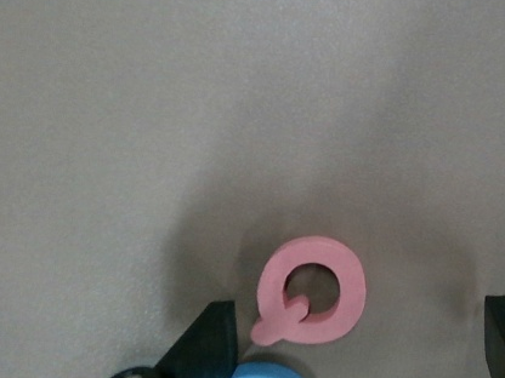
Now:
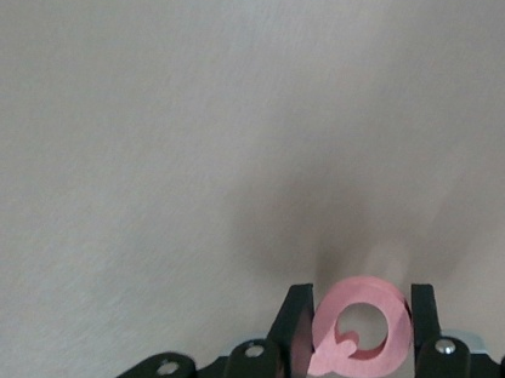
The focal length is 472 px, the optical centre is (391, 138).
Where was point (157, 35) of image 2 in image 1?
out of view
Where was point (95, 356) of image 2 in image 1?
[93, 305]
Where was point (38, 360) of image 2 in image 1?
[33, 310]
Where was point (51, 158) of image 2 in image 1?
[22, 84]
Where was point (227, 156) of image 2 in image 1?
[215, 69]
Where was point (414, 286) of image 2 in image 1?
on the gripper
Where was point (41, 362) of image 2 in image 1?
[38, 313]
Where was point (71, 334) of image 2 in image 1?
[65, 281]
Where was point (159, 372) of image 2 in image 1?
on the gripper
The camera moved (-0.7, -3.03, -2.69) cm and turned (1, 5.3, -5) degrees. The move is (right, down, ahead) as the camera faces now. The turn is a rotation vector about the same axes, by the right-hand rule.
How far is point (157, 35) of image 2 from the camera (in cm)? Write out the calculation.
Same point in image 1: out of view, so can't triangulate
Depth ≈ 15.8 cm
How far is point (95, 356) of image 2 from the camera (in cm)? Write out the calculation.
Same point in image 1: (93, 305)
Lens distortion: small
Corrected for the turn = (93, 305) rotated by (-1, -5.3, 5) degrees = (11, 295)
Shift in x = 11 − 95 = -84 px
Pixels from centre = 11 − 391 = -380 px
Depth = (focal length × move right − pixels from centre × move ahead) ÷ shift = (472 × (-0.7) − (-380) × (-2.69)) ÷ (-84) = (-330.4 − 1022.2) ÷ (-84) = -1352.6 ÷ (-84) = 16.1 cm
